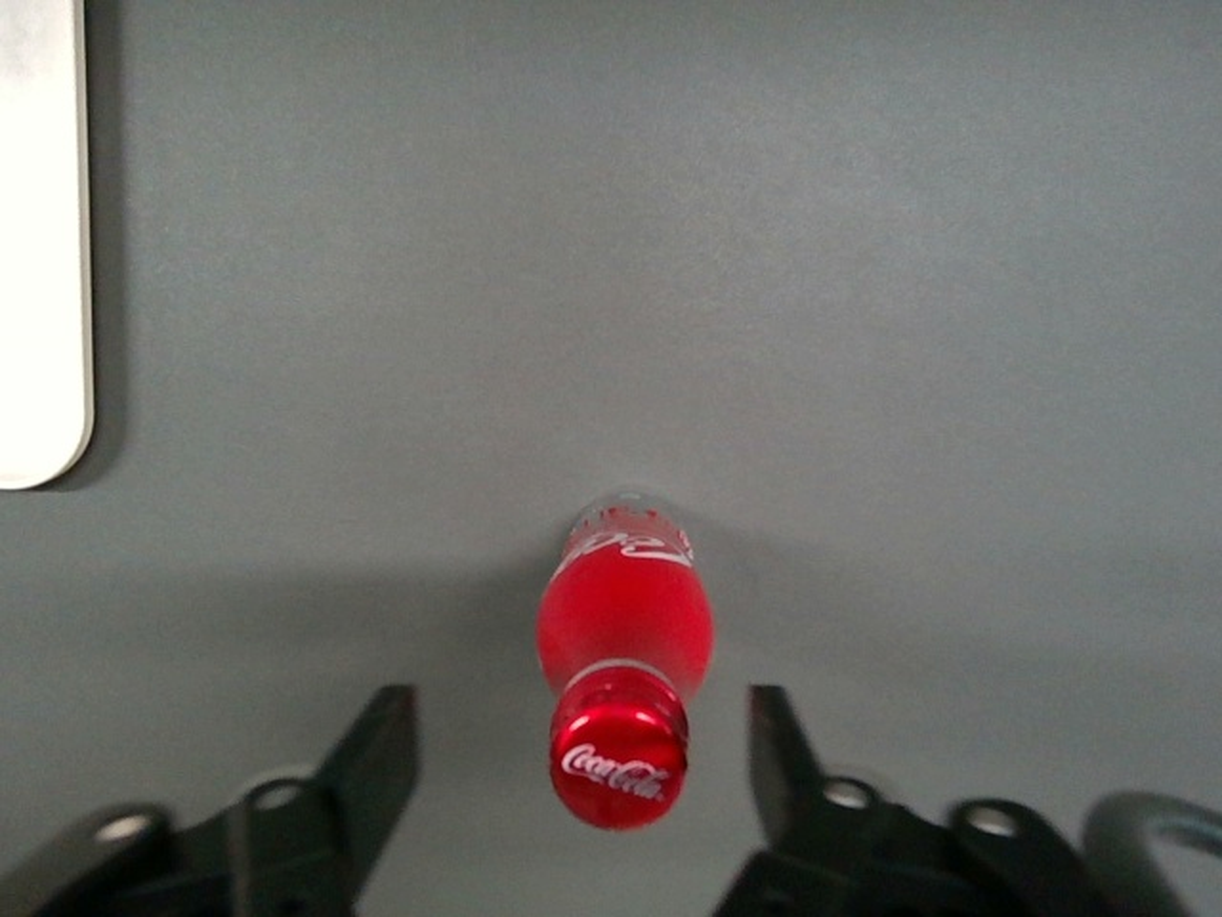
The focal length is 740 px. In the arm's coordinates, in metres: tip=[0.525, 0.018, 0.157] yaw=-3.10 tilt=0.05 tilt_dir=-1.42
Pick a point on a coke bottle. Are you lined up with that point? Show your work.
Coke bottle: at (625, 673)
Spot straight below the gripper: (573, 712)
Offset right in the image ≈ 0.011 m
Offset up in the image ≈ 0.008 m
Image right, in the arm's axes = (cos(yaw), sin(yaw)) = (cos(-3.10), sin(-3.10)) = (-0.999, -0.042)
Image up, in the arm's axes = (-sin(yaw), cos(yaw)) = (0.042, -0.999)
Move = offset right × image right + offset up × image up = 0.011 × (-0.999, -0.042) + 0.008 × (0.042, -0.999) = (-0.011, -0.008) m
New position = tip + move = (0.525, 0.018) + (-0.011, -0.008) = (0.514, 0.010) m
Distance to move = √((-0.011)² + (-0.008)²) = 0.014 m
Lined up (within 0.02 m)? 0.014 < 0.02, so yes
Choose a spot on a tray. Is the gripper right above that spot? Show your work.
Tray: at (39, 249)
Spot straight below the gripper: (573, 712)
Offset right in the image ≈ -0.234 m
Offset up in the image ≈ 0.133 m
Image right, in the arm's axes = (cos(yaw), sin(yaw)) = (cos(-3.10), sin(-3.10)) = (-0.999, -0.042)
Image up, in the arm's axes = (-sin(yaw), cos(yaw)) = (0.042, -0.999)
Move = offset right × image right + offset up × image up = -0.234 × (-0.999, -0.042) + 0.133 × (0.042, -0.999) = (0.239, -0.123) m
New position = tip + move = (0.525, 0.018) + (0.239, -0.123) = (0.764, -0.105) m
Distance to move = √(0.239² + (-0.123)²) = 0.269 m
Lined up (within 0.02 m)? 0.269 ≥ 0.02, so no
